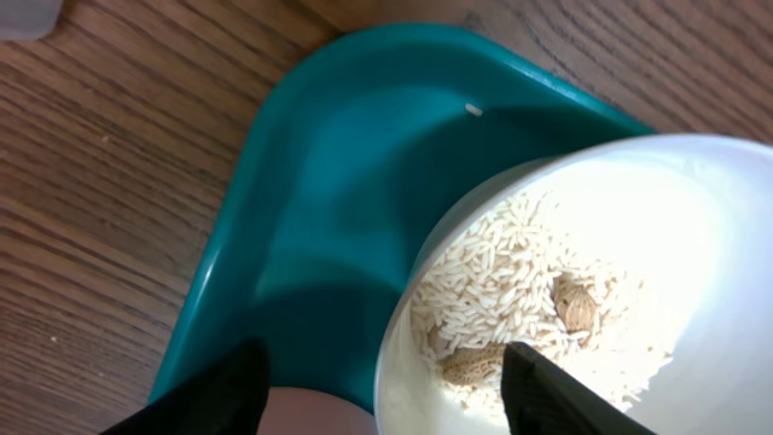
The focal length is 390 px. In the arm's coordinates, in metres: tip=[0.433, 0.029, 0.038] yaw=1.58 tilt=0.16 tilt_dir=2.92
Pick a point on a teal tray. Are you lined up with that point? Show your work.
Teal tray: at (368, 149)
Spot straight below the gripper: (380, 279)
Offset right in the picture ≈ -0.005 m
Offset up in the picture ≈ 0.045 m
Picture right, in the arm's axes = (cos(yaw), sin(yaw)) = (cos(1.58), sin(1.58)) = (-0.009, 1.000)
Picture up, in the arm's axes = (-sin(yaw), cos(yaw)) = (-1.000, -0.009)
Move = offset right × picture right + offset up × picture up = -0.005 × (-0.009, 1.000) + 0.045 × (-1.000, -0.009) = (-0.045, -0.005) m
Goal = tip + move = (0.433, 0.029) + (-0.045, -0.005) = (0.388, 0.024) m
Length of the move = √((-0.045)² + (-0.005)²) = 0.045 m
Lined up (within 0.02 m)? 0.045 ≥ 0.02, so no
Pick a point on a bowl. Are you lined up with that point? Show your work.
Bowl: at (667, 207)
Spot straight below the gripper: (380, 279)
Offset right in the picture ≈ 0.082 m
Offset up in the picture ≈ 0.031 m
Picture right, in the arm's axes = (cos(yaw), sin(yaw)) = (cos(1.58), sin(1.58)) = (-0.009, 1.000)
Picture up, in the arm's axes = (-sin(yaw), cos(yaw)) = (-1.000, -0.009)
Move = offset right × picture right + offset up × picture up = 0.082 × (-0.009, 1.000) + 0.031 × (-1.000, -0.009) = (-0.032, 0.082) m
Goal = tip + move = (0.433, 0.029) + (-0.032, 0.082) = (0.401, 0.111) m
Length of the move = √((-0.032)² + 0.082²) = 0.088 m
Lined up (within 0.02 m)? 0.088 ≥ 0.02, so no
